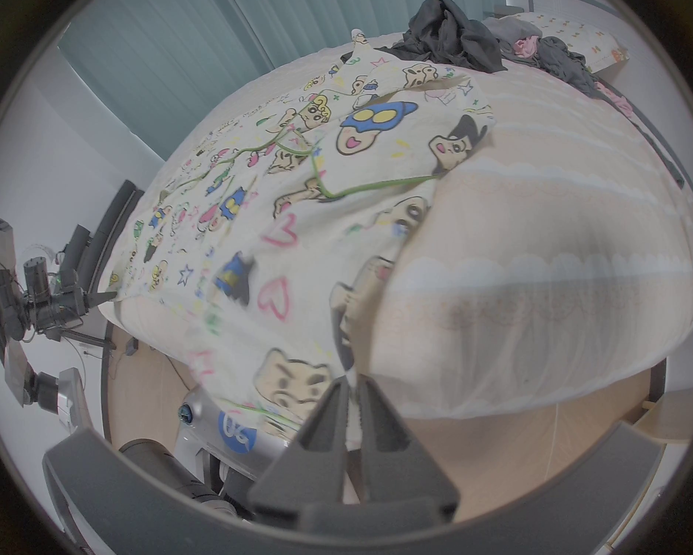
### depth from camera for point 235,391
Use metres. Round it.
0.10 metres

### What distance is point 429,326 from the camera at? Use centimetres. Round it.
8 centimetres

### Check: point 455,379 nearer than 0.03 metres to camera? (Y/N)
N

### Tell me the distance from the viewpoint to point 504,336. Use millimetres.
70 millimetres

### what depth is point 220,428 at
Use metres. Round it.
0.27 metres

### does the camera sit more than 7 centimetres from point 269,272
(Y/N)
Y

